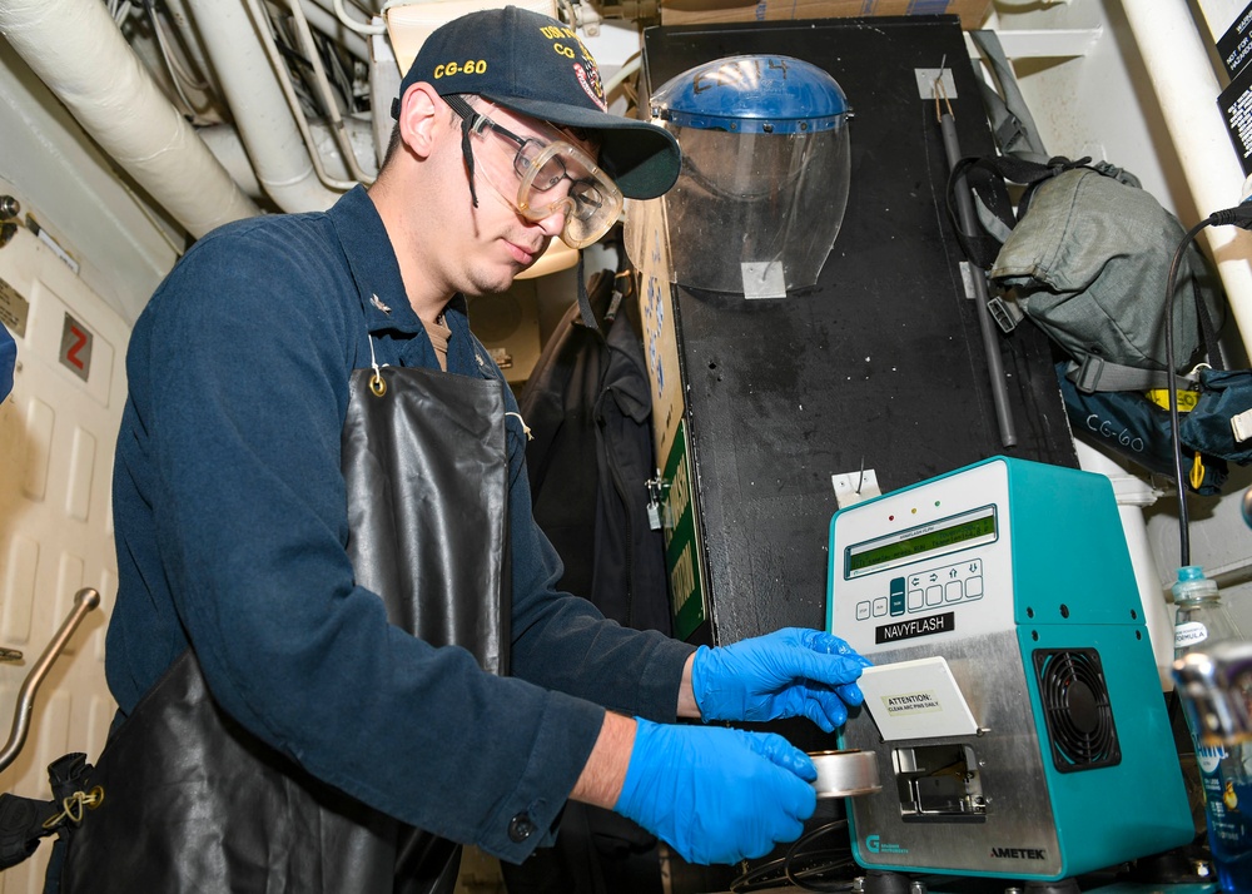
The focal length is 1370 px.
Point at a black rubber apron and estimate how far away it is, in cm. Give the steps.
Location: (253, 788)
Opposite edges: (178, 893), (501, 382)
Size in the image = sqrt((501 - 178)^2 + (893 - 382)^2) = 605 px
True size ≈ 45.3 cm
Distance from the camera = focal length * true size / size in the image = 1370 * 45.3 / 605 = 102.6 cm
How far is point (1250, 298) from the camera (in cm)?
136.6
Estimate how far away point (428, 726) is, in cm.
92.4
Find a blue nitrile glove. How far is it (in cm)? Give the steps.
Location: (716, 790)
Opposite edges: (626, 778), (816, 803)
Size in the image = sqrt((816 - 626)^2 + (803 - 778)^2) = 192 px
True size ≈ 14.1 cm
Distance from the camera = focal length * true size / size in the image = 1370 * 14.1 / 192 = 100.6 cm
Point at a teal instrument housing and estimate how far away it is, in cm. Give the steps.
Location: (1014, 675)
Opposite edges: (954, 472), (1059, 878)
Size in the image = sqrt((1059 - 954)^2 + (878 - 472)^2) = 419 px
True size ≈ 35.6 cm
Distance from the camera = focal length * true size / size in the image = 1370 * 35.6 / 419 = 116.4 cm
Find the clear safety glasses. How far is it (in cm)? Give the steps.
Location: (543, 175)
Opposite edges: (445, 98), (614, 223)
Size in the image = sqrt((614 - 445)^2 + (223 - 98)^2) = 210 px
True size ≈ 18.7 cm
Distance from the camera = focal length * true size / size in the image = 1370 * 18.7 / 210 = 122.0 cm
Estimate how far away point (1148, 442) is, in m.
1.517
